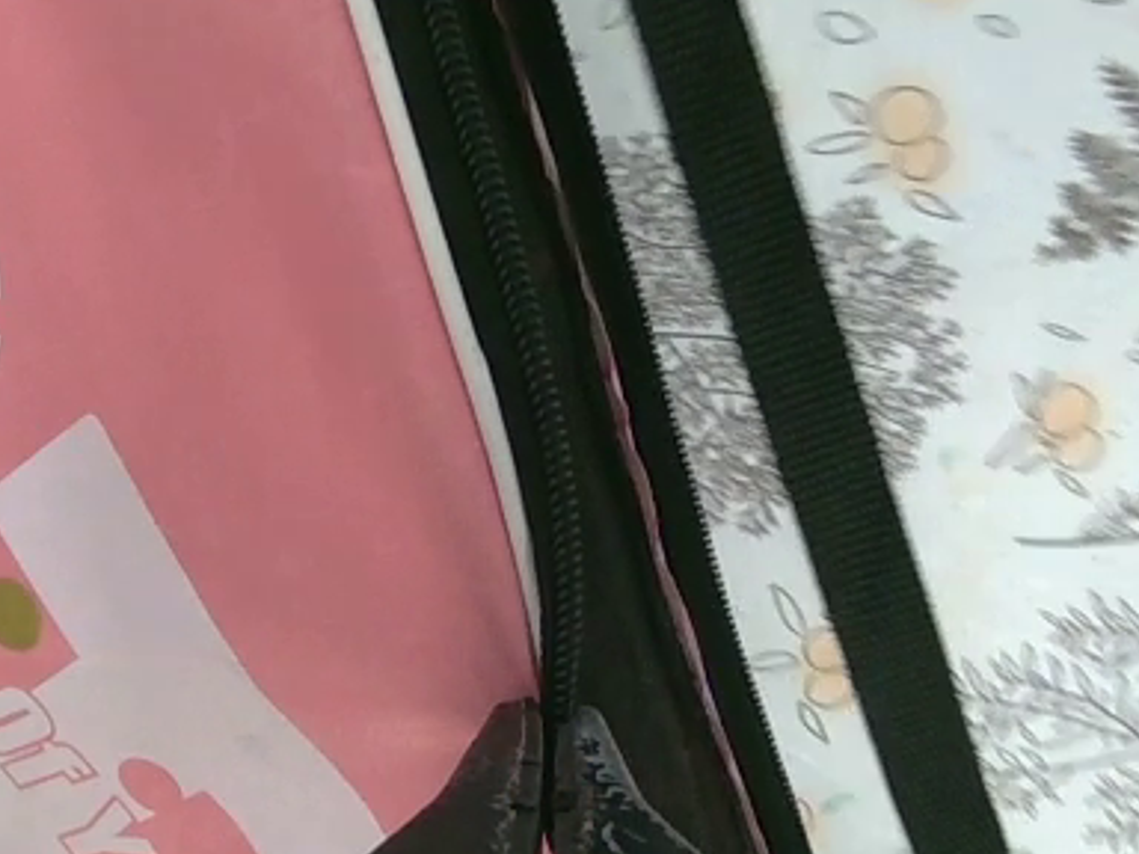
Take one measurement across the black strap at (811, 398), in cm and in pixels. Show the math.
Physical size ≈ 1.7 cm
Opposite edges: (764, 413), (855, 385)
Apparent size = √((855 - 764)² + (413 - 385)²) = 95 px
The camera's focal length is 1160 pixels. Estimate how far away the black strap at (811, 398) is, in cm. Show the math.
Distance from the camera = focal length × physical size / apparent size = 1160 × 1.7 / 95 = 20.8 cm
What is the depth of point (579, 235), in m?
0.201
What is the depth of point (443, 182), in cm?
12.5
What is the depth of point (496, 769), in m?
0.116
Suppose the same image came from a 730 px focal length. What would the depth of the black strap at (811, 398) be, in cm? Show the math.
Distance from the camera = focal length × physical size / apparent size = 730 × 1.7 / 95 = 13.1 cm
